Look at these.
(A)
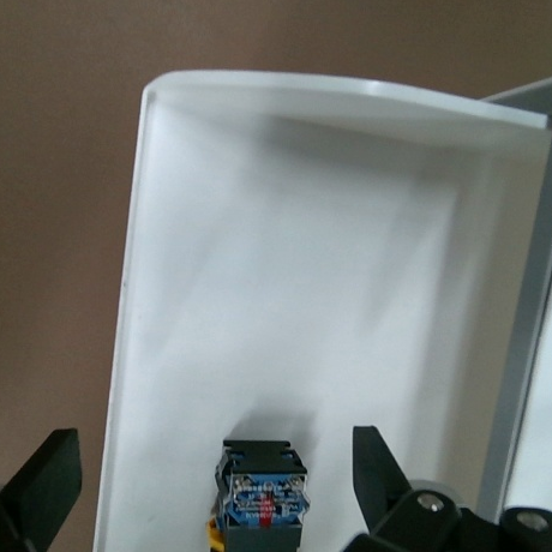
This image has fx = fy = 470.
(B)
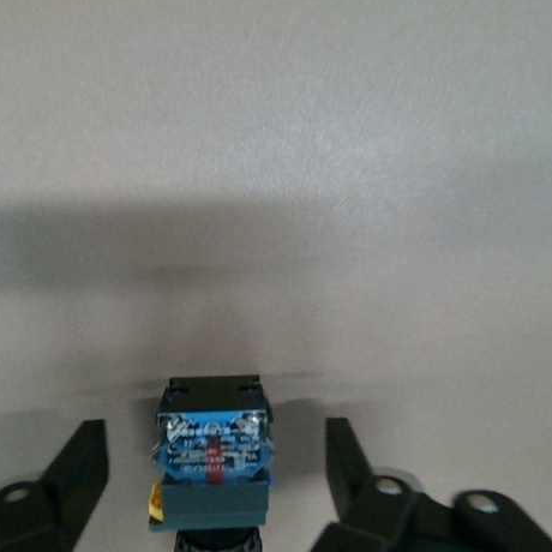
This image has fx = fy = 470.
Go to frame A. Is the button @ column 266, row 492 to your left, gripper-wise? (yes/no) No
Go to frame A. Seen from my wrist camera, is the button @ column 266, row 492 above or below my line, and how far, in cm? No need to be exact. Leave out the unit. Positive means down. +4
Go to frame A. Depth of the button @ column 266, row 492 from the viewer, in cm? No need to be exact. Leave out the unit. 19
